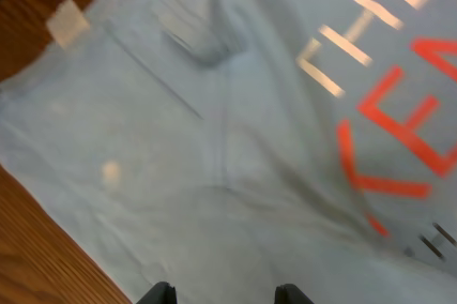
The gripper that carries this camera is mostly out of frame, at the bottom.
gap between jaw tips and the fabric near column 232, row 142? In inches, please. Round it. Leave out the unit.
5
